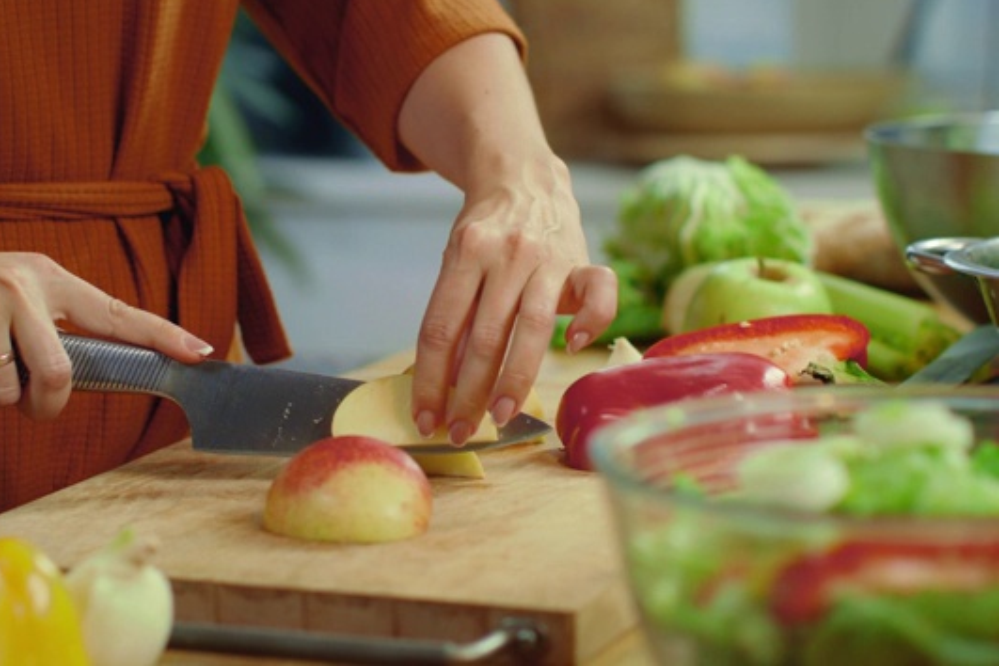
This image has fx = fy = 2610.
If you measured the longest edge of the red apple near (348, 493) and of the sliced vegetable near (785, 345), which would be greater?
The sliced vegetable
Set the gripper width for the knife: how wide is it? Give it in metres.
0.04 metres
the sliced vegetable near (785, 345) vs the red apple near (348, 493), which is further away
The sliced vegetable
What is the depth value of the knife? Give it in metres.
1.26 metres
what is distance between the sliced vegetable near (785, 345) and the knife near (243, 397)
Give it in metres.
0.29 metres
The leafy green vegetable near (706, 217) is how far from the camera? Give it in metres.
1.70 metres
